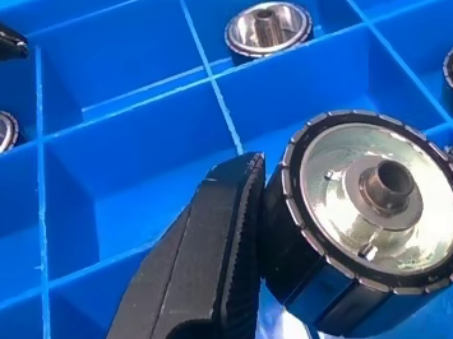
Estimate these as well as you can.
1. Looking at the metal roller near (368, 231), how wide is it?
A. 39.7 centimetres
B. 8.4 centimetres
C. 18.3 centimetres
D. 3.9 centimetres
D
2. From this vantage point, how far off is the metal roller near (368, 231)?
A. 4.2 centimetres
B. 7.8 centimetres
B
